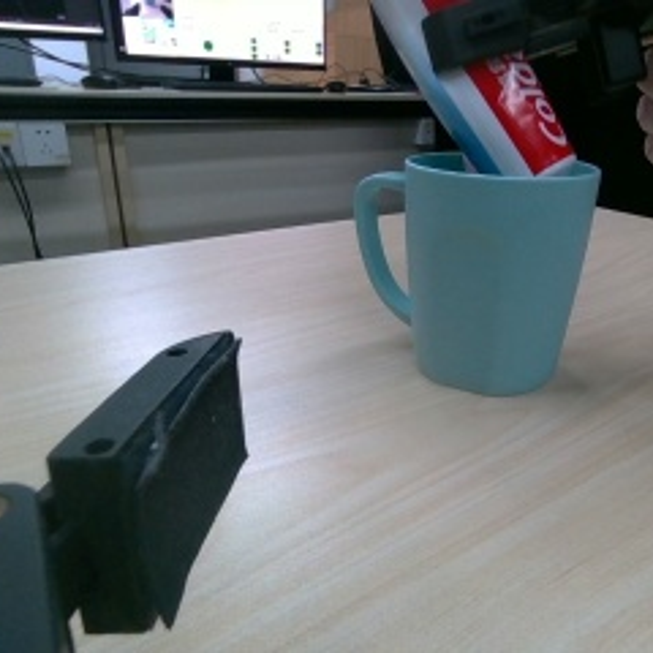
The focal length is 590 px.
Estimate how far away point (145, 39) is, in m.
1.53
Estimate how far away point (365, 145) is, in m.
1.72
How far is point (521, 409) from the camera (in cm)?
26.5
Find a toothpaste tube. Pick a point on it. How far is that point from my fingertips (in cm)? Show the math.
Where the fingertips would meet: at (456, 366), depth ≈ 11.4 cm
Toothpaste tube: at (488, 99), depth ≈ 25.0 cm
Forward = object depth − fingertip depth = 25.0 − 11.4 = 13.6 cm
Right of the fingertips ≈ 2.5 cm
Down from the fingertips ≈ -10.4 cm
Total distance = √(forward² + right² + down²) = √(13.6² + 2.5² + (-10.4)²) = 17.3 cm
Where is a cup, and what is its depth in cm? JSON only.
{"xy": [496, 227], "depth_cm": 23.5}
